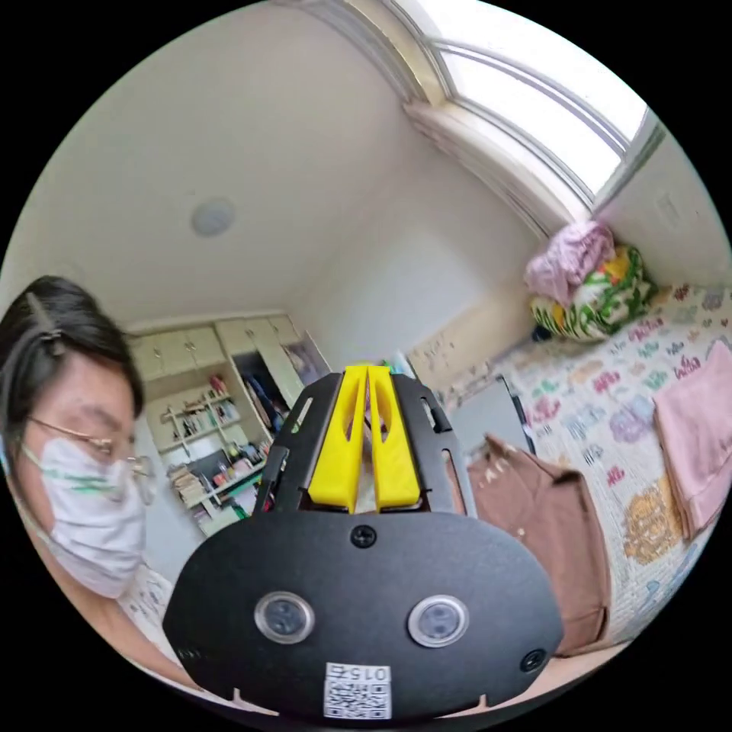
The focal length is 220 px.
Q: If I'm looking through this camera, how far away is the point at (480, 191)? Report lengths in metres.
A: 1.61 metres.
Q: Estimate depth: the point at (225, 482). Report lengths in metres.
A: 2.00 metres.
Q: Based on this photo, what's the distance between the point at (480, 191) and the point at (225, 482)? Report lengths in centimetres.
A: 422 centimetres.
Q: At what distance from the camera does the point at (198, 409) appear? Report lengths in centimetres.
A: 251 centimetres.
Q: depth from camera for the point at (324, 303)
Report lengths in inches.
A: 128 inches.
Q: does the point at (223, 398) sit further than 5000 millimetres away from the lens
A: No.
